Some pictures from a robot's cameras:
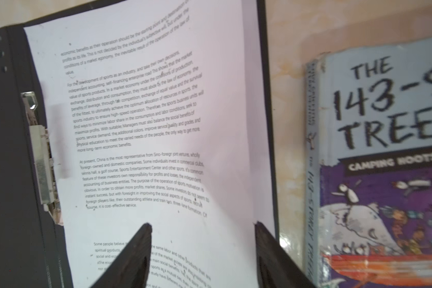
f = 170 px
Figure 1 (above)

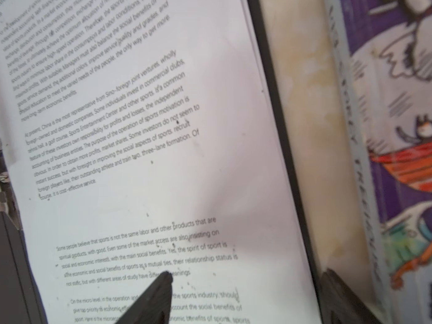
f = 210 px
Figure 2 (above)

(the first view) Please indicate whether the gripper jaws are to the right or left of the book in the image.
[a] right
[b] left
b
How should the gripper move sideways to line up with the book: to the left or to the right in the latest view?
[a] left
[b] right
a
